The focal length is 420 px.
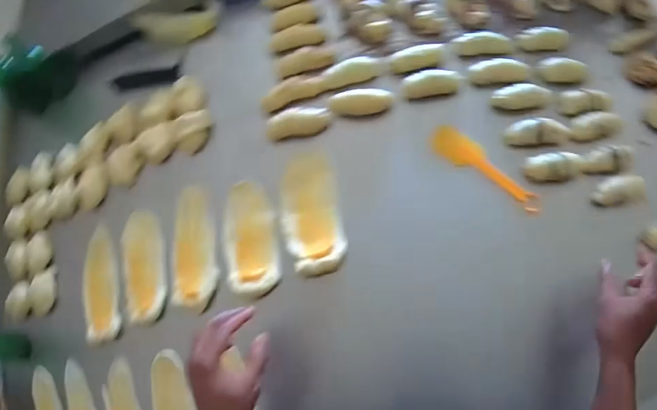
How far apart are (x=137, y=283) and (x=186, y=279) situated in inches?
3.95

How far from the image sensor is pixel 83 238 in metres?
0.69

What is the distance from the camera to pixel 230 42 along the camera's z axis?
2.482ft

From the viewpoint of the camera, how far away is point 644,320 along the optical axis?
1.177 feet

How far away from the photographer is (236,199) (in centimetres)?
65.4

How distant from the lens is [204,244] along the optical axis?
2.075ft

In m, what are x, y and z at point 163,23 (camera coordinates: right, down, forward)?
(-0.343, -0.382, 0.774)

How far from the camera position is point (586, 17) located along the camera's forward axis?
0.62 meters

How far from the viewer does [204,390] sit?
40.2 cm

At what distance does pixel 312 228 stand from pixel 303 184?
0.246 ft

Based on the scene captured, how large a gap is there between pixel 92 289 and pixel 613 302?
0.79 meters

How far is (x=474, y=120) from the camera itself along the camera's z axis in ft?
2.04

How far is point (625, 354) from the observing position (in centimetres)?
35.4

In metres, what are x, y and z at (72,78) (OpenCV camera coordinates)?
(-0.587, -0.301, 0.810)

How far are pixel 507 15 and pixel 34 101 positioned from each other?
3.383 feet

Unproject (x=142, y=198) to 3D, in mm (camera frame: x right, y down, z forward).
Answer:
(-331, -15, 700)

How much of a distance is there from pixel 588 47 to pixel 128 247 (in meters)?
0.88
